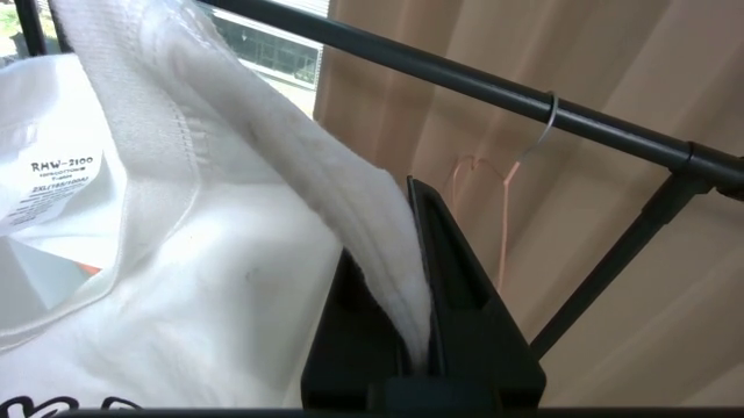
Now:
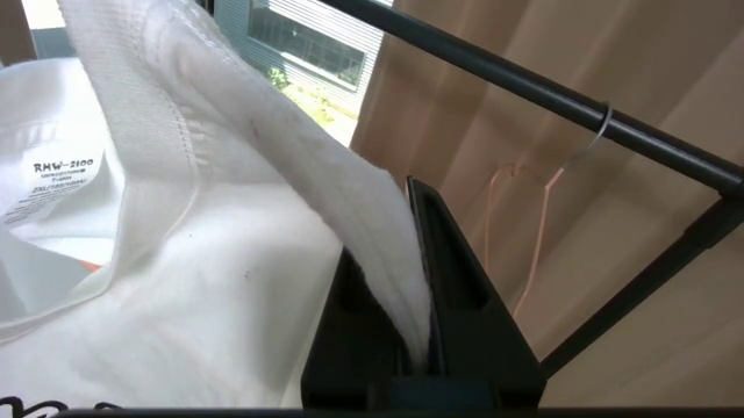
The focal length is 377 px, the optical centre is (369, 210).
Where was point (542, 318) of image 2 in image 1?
[519, 304]
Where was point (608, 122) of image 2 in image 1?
[556, 112]
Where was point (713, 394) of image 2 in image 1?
[684, 353]
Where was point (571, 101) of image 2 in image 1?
[518, 95]
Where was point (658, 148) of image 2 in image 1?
[606, 132]
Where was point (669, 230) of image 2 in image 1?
[626, 205]
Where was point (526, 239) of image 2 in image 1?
[494, 230]
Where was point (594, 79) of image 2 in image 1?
[538, 67]
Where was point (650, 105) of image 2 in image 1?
[594, 87]
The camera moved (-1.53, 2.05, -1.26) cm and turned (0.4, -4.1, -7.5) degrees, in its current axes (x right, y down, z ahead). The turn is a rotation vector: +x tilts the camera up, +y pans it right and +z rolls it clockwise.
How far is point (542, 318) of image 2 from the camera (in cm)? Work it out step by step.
Same point in image 1: (519, 304)
Lens distortion: small
Corrected for the turn = (519, 304) rotated by (-0.4, 4.1, 7.5) degrees = (537, 331)
Parallax in y = 331 - 318 = 13 px
Pixels from centre = 331 - 210 = 121 px
Depth = (focal length * move down - pixels from centre * move ahead) / parallax = (377 * 2.05 - 121 * (-1.26)) / 13 = (772.85 - (-152.46)) / 13 = 925.31 / 13 = 71.2 cm
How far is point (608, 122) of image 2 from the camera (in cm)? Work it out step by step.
Same point in image 1: (556, 112)
Lens distortion: small
Corrected for the turn = (556, 112) rotated by (-0.4, 4.1, 7.5) degrees = (602, 139)
Parallax in y = 139 - 122 = 17 px
Pixels from centre = 139 - 210 = -71 px
Depth = (focal length * move down - pixels from centre * move ahead) / parallax = (377 * 2.05 - (-71) * (-1.26)) / 17 = (772.85 - 89.46) / 17 = 683.39 / 17 = 40.2 cm
